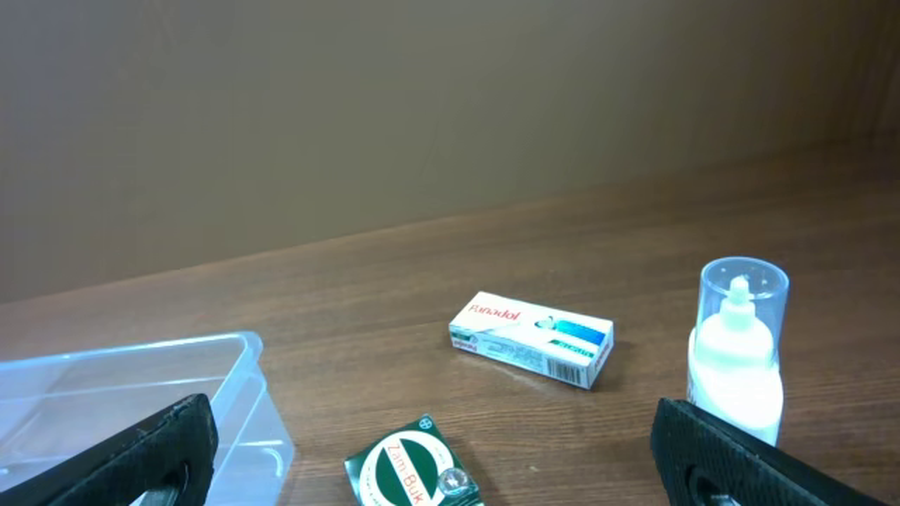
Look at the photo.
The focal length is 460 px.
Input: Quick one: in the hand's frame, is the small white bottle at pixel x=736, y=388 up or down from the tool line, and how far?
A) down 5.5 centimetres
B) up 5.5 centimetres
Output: A) down 5.5 centimetres
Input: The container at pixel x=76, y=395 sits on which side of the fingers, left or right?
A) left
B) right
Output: A) left
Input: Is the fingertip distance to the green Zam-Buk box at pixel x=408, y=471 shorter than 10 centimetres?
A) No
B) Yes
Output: A) No
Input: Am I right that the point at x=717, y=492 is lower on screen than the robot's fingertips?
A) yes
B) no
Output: A) yes
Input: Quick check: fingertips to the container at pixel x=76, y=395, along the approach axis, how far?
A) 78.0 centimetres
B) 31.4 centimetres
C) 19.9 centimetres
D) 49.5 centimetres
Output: C) 19.9 centimetres
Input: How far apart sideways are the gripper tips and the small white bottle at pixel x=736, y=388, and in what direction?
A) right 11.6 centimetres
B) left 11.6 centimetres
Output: A) right 11.6 centimetres
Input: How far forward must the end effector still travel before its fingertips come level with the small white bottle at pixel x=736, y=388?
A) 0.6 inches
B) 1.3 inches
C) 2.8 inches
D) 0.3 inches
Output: C) 2.8 inches
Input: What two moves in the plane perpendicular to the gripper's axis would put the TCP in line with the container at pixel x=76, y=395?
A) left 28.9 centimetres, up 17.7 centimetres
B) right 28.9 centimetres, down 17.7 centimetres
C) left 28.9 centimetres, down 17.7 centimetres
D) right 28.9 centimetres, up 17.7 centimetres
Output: C) left 28.9 centimetres, down 17.7 centimetres
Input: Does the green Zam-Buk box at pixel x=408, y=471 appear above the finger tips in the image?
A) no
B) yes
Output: A) no
